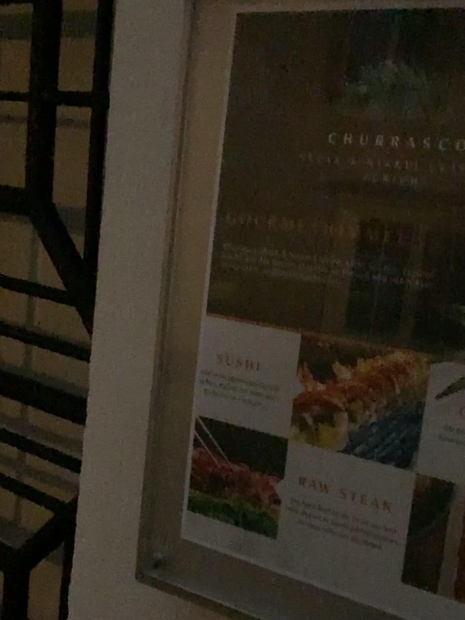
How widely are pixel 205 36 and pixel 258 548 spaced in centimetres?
40

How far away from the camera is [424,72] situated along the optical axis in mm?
577

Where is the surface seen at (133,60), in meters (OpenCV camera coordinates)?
(-0.09, -0.22, 0.77)

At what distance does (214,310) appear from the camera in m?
0.68

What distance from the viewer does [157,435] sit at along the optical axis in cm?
74

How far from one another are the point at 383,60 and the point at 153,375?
0.33 metres

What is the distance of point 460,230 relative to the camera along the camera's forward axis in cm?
57

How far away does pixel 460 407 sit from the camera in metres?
0.57

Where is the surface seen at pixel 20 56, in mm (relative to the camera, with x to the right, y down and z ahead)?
(-387, -464, 1633)

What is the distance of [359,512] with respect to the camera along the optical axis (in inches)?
24.1

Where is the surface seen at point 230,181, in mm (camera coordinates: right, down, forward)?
(-1, -99, 670)

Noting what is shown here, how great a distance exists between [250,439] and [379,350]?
13 cm

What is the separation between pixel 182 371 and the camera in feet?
2.30

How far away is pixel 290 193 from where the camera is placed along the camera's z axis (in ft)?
2.10

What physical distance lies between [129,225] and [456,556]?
401mm

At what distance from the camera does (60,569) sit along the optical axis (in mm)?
1620
